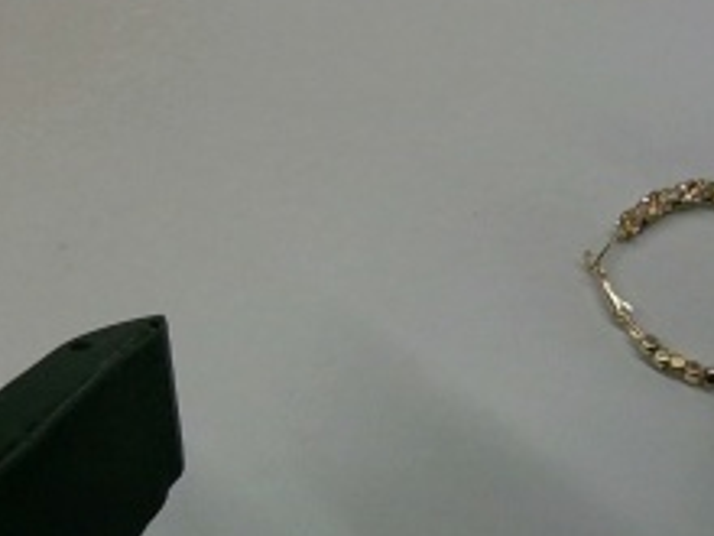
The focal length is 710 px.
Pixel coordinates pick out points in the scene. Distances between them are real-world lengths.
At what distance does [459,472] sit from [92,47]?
16.0cm

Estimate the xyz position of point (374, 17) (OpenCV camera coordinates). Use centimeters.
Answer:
(0.5, -6.5, 18.6)

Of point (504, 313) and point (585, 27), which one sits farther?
point (585, 27)

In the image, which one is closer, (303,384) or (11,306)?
(303,384)

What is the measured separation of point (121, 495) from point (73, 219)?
10.3 cm

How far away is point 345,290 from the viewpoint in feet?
0.45

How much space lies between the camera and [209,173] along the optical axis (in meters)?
0.17

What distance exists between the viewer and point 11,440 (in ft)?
0.21

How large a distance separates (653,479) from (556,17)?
0.12 metres

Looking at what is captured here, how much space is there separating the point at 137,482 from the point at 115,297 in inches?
2.98

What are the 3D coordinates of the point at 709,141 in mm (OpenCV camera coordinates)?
(73, -26, 138)

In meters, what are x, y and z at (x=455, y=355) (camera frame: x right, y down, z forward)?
(0.018, 0.016, 0.124)

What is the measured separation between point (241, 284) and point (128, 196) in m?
0.04

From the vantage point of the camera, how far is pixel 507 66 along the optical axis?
0.539ft

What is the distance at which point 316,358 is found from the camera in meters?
0.13

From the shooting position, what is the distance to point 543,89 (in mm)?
157

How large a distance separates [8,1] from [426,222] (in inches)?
6.42

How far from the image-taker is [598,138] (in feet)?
0.48

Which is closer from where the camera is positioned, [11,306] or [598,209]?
[598,209]

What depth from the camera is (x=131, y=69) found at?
19.6cm

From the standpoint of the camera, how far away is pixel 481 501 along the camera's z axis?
108 millimetres

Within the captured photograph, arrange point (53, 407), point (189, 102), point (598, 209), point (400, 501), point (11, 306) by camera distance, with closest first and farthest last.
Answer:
point (53, 407)
point (400, 501)
point (598, 209)
point (11, 306)
point (189, 102)

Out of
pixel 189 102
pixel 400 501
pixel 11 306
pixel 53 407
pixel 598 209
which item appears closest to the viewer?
pixel 53 407
